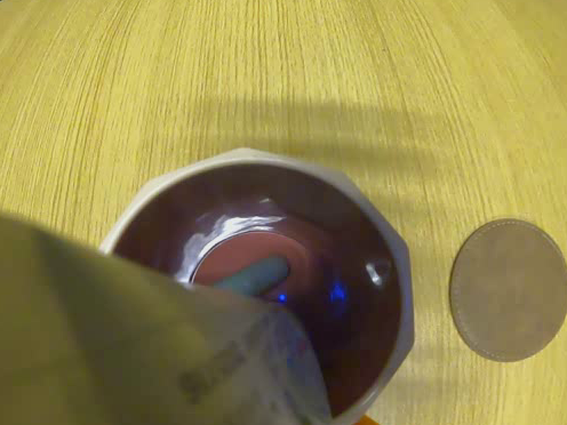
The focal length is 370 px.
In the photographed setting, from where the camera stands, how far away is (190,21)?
31.6 centimetres

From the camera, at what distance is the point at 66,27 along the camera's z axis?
306 mm

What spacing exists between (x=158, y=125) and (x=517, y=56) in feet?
1.340

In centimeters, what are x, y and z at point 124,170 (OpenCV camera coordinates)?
(-12.8, -4.0, 27.5)

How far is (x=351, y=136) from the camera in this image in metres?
0.293

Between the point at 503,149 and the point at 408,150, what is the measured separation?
0.105 metres

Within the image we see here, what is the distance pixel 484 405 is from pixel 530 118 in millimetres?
321

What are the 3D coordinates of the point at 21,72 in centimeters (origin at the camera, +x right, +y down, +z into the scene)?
(-28.0, -18.2, 29.4)

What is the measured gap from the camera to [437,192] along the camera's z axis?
0.284 meters

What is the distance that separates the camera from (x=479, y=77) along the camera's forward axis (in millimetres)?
320

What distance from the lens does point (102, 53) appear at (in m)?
0.299

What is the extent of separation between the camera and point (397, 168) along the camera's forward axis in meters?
0.288

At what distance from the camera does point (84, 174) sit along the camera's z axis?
0.274m

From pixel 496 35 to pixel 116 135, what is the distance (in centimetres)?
44.0

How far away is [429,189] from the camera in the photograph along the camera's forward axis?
0.933 feet

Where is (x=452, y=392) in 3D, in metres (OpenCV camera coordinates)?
(0.140, 0.162, 0.240)

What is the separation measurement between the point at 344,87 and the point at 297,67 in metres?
0.047

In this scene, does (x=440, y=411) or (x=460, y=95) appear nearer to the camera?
(x=440, y=411)

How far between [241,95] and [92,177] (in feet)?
0.488
